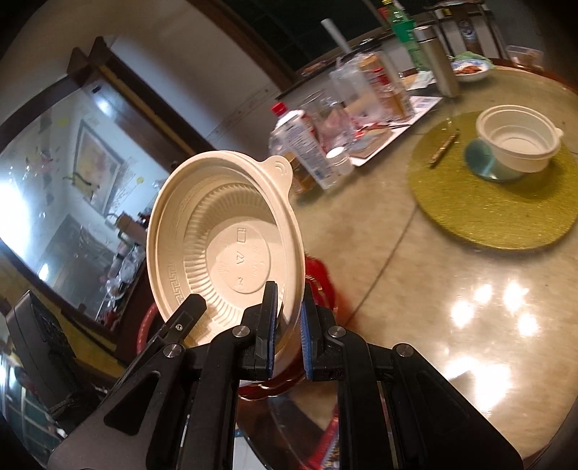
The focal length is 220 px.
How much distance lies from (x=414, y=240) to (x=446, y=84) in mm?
419

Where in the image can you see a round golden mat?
(488, 213)

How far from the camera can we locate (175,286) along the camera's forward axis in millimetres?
171

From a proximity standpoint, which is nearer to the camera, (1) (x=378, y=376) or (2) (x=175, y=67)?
(1) (x=378, y=376)

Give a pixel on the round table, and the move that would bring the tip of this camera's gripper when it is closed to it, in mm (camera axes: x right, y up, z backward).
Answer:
[452, 307], offset (182, -43, -57)

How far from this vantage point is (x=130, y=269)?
3.019ft

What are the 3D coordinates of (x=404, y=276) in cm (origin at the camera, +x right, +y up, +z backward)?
(15.1, -5.2, -25.3)

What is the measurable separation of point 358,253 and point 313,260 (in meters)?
0.10

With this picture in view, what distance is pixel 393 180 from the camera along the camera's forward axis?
0.36 m

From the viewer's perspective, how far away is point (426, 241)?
258 mm

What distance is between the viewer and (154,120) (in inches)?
47.16

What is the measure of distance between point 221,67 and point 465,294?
179.7 centimetres

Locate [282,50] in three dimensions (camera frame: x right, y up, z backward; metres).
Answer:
(-0.026, 1.343, -1.191)

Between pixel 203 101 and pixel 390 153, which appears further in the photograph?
pixel 203 101

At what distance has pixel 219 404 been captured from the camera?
0.151 ft

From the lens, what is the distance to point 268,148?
1.76 m

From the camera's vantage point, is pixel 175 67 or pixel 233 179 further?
pixel 175 67

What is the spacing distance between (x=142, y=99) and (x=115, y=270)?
124.7 cm

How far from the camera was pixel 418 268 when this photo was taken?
24.4 centimetres

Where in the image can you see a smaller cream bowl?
(517, 145)
